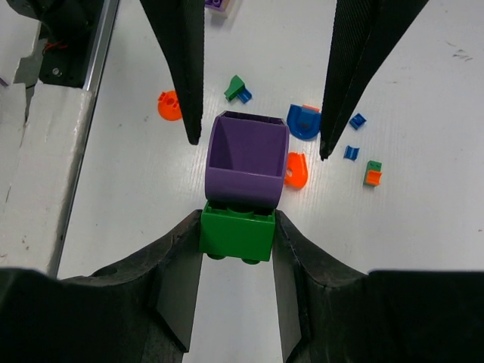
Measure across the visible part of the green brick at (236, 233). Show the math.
True size ≈ 1.9 cm
Endpoints: (233, 256), (239, 212)
Size in the image = sqrt((239 - 233)^2 + (256 - 212)^2) = 44 px
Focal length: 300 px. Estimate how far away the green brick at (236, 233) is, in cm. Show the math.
Depth = focal length * true size / size in the image = 300 * 1.9 / 44 = 13.0 cm
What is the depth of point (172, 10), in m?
0.095
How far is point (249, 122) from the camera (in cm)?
12.3
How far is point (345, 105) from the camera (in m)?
0.117
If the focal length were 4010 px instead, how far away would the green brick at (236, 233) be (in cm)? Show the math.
Depth = focal length * true size / size in the image = 4010 * 1.9 / 44 = 173.2 cm
